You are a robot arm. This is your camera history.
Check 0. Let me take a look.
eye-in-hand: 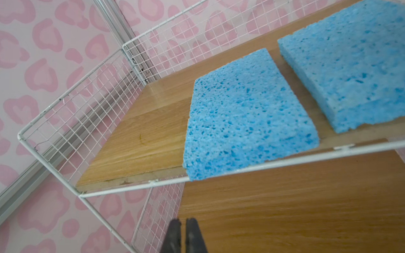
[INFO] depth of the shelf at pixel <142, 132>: 8.8 inches
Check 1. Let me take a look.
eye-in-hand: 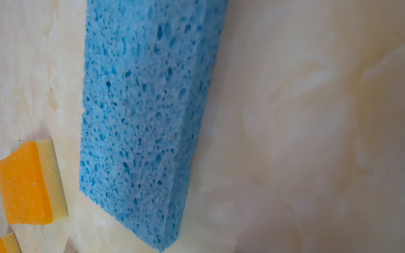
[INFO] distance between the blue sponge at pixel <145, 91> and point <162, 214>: 2.1 inches
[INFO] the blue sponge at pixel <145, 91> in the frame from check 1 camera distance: 3.7 inches
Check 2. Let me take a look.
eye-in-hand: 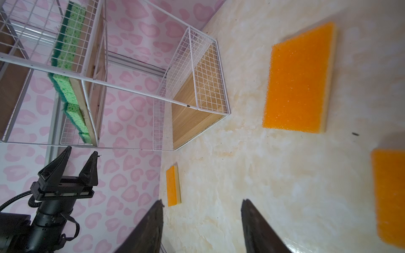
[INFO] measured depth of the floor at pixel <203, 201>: 14.0 inches
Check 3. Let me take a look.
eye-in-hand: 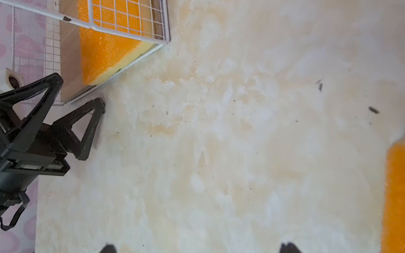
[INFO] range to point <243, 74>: 8.3 inches
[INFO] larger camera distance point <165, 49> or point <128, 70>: Point <128, 70>
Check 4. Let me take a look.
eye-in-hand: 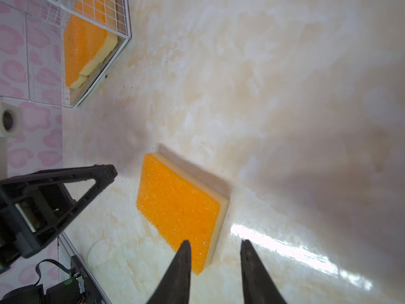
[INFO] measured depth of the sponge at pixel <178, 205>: 6.7 inches
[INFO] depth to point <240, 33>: 5.5 inches
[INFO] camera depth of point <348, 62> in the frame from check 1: 3.0 inches
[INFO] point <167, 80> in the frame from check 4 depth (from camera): 8.2 inches
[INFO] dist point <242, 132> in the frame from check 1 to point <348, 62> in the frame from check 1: 1.5 inches
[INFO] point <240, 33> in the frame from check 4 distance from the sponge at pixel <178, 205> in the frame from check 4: 6.1 inches
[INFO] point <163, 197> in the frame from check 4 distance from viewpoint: 7.4 inches
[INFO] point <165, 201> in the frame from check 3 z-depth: 11.3 inches
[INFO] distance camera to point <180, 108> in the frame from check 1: 3.4 inches
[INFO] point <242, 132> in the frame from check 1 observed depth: 3.6 inches
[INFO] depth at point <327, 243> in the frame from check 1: 3.1 inches
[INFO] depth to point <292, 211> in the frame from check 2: 7.3 inches
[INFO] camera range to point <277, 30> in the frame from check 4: 4.7 inches
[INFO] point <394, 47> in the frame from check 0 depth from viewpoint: 5.0 inches
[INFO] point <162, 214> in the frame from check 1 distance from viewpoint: 3.7 inches
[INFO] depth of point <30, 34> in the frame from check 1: 7.0 inches
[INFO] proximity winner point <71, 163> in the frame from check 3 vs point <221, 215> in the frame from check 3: Point <221, 215> in the frame from check 3
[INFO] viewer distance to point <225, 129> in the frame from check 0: 5.6 inches
